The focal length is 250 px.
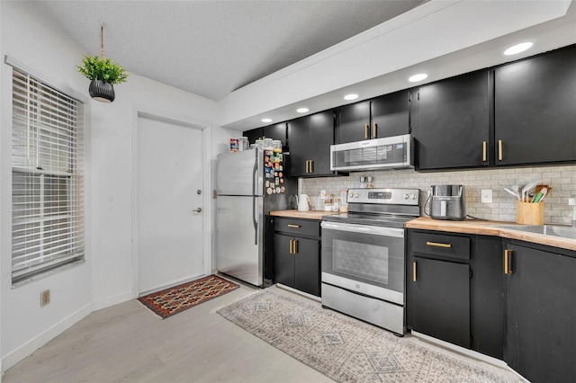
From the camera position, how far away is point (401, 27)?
6.22 ft

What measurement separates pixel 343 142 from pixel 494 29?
1.47m

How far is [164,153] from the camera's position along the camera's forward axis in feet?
10.5

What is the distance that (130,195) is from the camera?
2803 mm

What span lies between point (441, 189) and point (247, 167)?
6.91ft

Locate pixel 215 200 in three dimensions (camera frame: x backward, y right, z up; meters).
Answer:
(-3.65, -1.07, -0.13)

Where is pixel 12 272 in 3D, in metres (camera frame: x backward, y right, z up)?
(-1.76, -1.96, -0.58)

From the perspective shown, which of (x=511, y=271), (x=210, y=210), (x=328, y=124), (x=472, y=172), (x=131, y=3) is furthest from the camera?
(x=210, y=210)

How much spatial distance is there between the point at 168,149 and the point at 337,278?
8.59 feet

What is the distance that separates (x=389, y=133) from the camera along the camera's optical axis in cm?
243

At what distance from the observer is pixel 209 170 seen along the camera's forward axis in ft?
11.7

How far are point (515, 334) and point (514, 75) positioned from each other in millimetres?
1807

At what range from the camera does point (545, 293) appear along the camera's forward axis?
142cm

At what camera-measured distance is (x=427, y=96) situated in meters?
2.20

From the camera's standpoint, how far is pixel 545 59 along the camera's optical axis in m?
1.71

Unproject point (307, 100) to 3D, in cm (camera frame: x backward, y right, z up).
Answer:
(-259, 20, 95)

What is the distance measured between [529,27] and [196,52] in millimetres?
2649

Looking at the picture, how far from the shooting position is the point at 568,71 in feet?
5.38

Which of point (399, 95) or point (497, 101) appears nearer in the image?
point (497, 101)

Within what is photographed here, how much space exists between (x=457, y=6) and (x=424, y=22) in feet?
0.66

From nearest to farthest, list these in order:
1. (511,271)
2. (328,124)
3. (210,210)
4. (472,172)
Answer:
(511,271)
(472,172)
(328,124)
(210,210)

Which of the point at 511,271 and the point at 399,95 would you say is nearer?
the point at 511,271

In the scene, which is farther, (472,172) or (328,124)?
(328,124)
